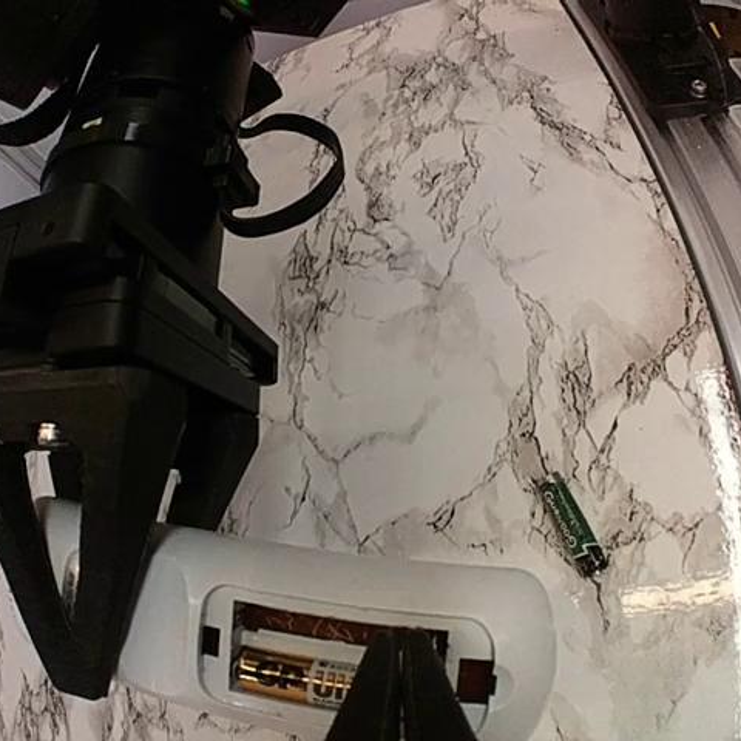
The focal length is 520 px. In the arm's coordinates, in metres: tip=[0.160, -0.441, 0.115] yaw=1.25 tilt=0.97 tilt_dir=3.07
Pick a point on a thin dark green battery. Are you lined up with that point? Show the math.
Thin dark green battery: pixel (590, 559)
Spot straight below the gripper: (500, 644)
Error right in the image ≈ 0.037 m
Error up in the image ≈ 0.027 m
Image right, in the arm's axes = (cos(yaw), sin(yaw)) = (cos(1.25), sin(1.25)) = (0.315, 0.949)
Image up, in the arm's axes = (-sin(yaw), cos(yaw)) = (-0.949, 0.315)
Move = error right × image right + error up × image up = 0.037 × (0.315, 0.949) + 0.027 × (-0.949, 0.315) = (-0.014, 0.044) m
New position = tip + move = (0.160, -0.441) + (-0.014, 0.044) = (0.146, -0.397) m
Length of the move = √((-0.014)² + 0.044²) = 0.046 m
Lined up (within 0.02 m)? 0.046 ≥ 0.02, so no
